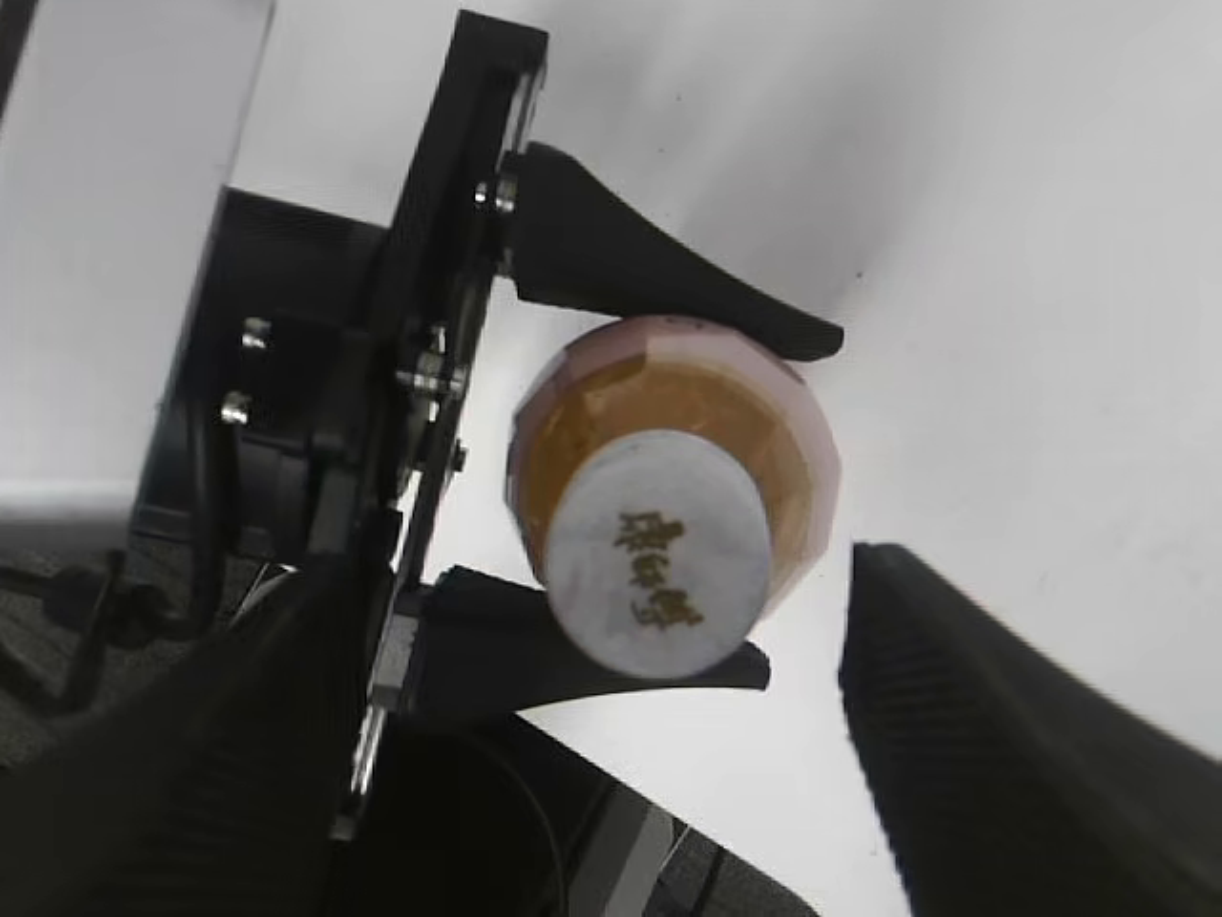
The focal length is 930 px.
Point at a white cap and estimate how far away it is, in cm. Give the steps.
Pixel: (659, 543)
Opposite edges: (657, 430), (657, 677)
Apparent size = 677 − 430 = 247 px
True size ≈ 3.2 cm
Depth = focal length × true size ÷ apparent size = 930 × 3.2 ÷ 247 = 12.0 cm
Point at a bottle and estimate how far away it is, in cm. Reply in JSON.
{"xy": [673, 482], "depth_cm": 11.9}
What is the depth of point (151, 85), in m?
0.10
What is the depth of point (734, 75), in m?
0.31
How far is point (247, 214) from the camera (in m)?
0.17
